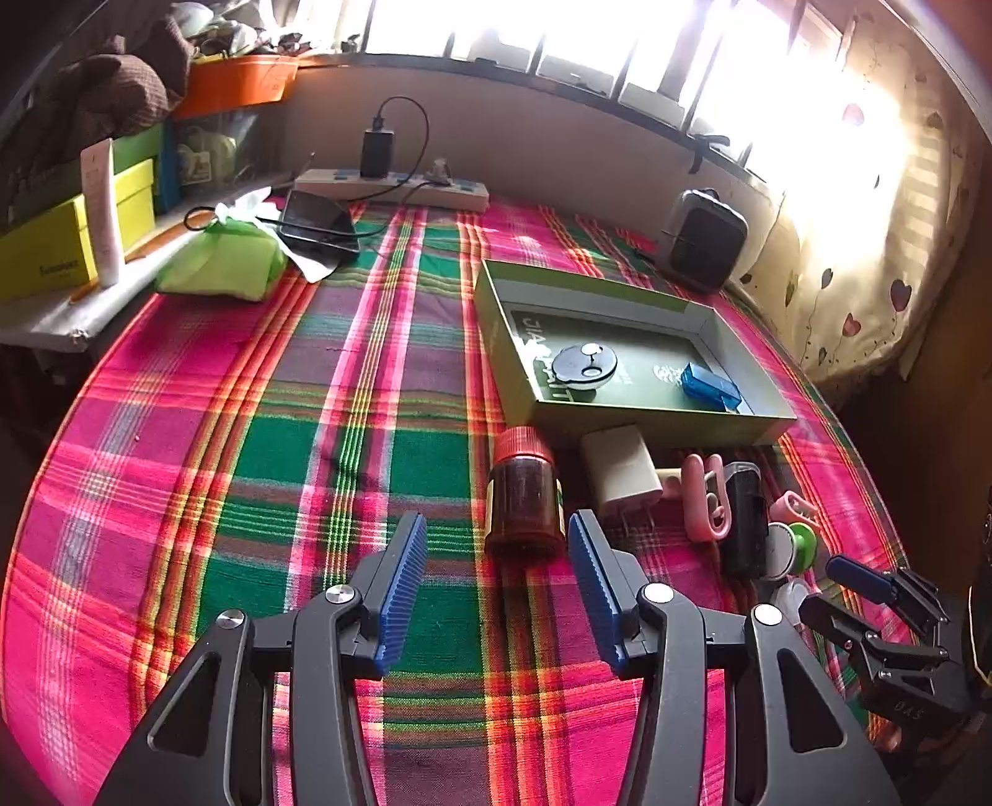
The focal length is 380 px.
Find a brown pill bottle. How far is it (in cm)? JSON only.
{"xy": [525, 516], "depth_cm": 13.7}
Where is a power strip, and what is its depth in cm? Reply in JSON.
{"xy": [335, 183], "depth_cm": 37.5}
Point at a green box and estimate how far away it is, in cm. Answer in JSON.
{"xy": [532, 312], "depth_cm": 28.7}
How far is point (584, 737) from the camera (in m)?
0.107
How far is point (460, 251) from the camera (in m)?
0.333
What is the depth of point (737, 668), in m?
0.058
